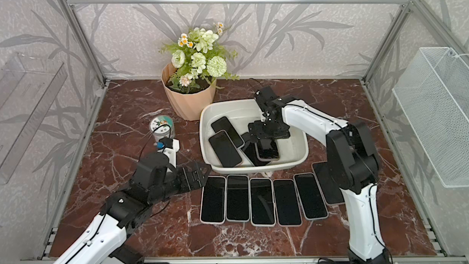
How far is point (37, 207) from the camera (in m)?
0.853
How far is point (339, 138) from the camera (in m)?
0.570
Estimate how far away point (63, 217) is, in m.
0.858
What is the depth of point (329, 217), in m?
0.852
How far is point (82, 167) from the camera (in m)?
0.965
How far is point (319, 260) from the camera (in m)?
0.761
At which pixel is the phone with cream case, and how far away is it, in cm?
(260, 186), 92.9 cm
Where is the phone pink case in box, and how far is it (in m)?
(284, 192), 0.896 m
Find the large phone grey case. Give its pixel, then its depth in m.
(309, 192), 0.896 m
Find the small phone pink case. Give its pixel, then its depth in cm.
(272, 156), 94.9 cm
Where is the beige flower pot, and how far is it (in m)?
(194, 106), 0.988 m
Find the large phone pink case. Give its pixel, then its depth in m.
(227, 155), 0.966 m
